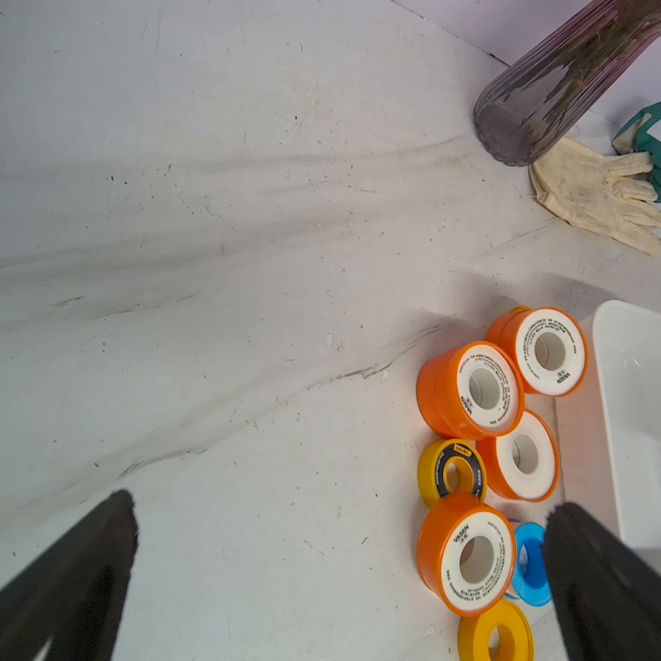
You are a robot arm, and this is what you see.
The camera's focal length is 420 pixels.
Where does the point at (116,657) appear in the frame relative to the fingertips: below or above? below
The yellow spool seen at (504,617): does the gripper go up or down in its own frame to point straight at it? down
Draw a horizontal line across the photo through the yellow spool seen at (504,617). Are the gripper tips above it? yes
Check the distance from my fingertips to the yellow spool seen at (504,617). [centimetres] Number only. 30.5
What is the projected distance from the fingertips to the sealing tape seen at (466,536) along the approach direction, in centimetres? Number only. 12.9
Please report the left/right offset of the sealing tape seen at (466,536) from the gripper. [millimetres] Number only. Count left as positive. -79
